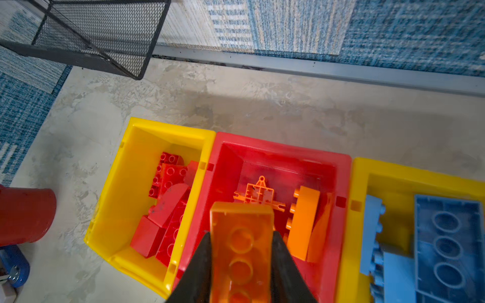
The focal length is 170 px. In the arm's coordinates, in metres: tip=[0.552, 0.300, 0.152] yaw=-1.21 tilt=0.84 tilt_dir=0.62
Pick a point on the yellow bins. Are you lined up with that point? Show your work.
Yellow bins: pixel (147, 131)
Where the gripper would land if it went straight down: (240, 247)
Error right in the picture ≈ -0.141 m
Error up in the picture ≈ 0.110 m
Picture right, in the arm's axes = (cos(yaw), sin(yaw)) = (cos(-1.21), sin(-1.21)) = (0.353, -0.936)
Picture up, in the arm's axes = (-sin(yaw), cos(yaw)) = (0.936, 0.353)
Move = error right × picture right + error up × picture up = -0.141 × (0.353, -0.936) + 0.110 × (0.936, 0.353) = (0.053, 0.171) m
New position = tip + move = (0.552, 0.300) + (0.053, 0.171) = (0.605, 0.471) m
Length of the move = √(0.053² + 0.171²) = 0.179 m
Lined up (within 0.02 m)? 0.179 ≥ 0.02, so no
